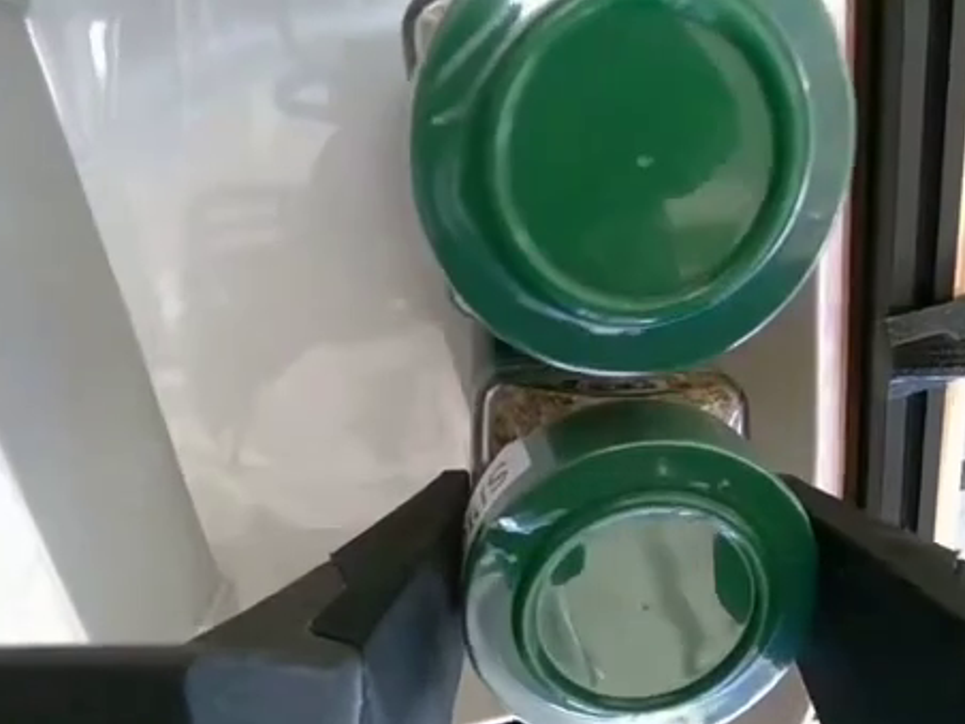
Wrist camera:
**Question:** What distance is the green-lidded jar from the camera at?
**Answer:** About 83 mm

